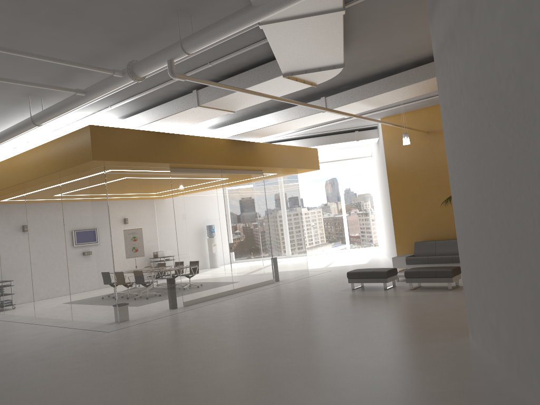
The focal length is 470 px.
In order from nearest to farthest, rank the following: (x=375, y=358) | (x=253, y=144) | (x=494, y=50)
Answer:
(x=494, y=50)
(x=375, y=358)
(x=253, y=144)

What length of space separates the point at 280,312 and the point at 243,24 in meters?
5.53

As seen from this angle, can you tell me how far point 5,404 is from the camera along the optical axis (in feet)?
17.3

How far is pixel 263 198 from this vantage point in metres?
13.6

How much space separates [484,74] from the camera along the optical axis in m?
4.17

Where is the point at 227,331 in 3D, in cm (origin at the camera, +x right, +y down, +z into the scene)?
(-72, 215, 779)

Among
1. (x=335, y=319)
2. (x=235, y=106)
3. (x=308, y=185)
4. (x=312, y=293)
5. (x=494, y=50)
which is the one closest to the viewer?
(x=494, y=50)

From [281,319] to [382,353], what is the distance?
287 cm

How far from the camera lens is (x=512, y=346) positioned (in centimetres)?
427

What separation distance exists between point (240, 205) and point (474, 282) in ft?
26.7

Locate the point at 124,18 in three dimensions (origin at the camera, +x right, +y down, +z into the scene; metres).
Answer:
(-1.86, -2.34, 5.96)

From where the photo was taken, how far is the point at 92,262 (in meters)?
10.1

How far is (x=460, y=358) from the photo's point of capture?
5137mm

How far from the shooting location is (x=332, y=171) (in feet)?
73.2

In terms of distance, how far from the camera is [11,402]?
17.5 feet

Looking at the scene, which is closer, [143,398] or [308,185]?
[143,398]

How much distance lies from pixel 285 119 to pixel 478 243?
662cm

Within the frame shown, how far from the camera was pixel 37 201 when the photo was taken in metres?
11.6

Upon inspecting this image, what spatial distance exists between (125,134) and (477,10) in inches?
287

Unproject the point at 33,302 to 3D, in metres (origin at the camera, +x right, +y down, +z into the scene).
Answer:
(-6.04, 2.57, 11.94)

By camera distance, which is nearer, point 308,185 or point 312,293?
point 312,293

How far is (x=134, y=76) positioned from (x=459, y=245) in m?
4.92
